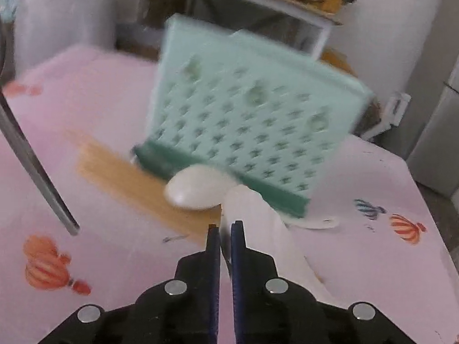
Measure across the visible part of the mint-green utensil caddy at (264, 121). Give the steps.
Real size ≈ 17.3 cm
Edges: (152, 89), (340, 144)
Size in the image = √((340 - 152)² + (144 - 89)²) = 196 px
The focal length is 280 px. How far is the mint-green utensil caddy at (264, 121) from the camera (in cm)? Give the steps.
Distance = focal length · real size / size in the image = 280 · 17.3 / 196 = 24.7 cm
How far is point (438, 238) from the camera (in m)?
0.334
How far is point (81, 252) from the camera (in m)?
0.169
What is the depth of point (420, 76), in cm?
165.7
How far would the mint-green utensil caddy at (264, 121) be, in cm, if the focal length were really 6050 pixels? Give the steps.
Distance = focal length · real size / size in the image = 6050 · 17.3 / 196 = 534.0 cm
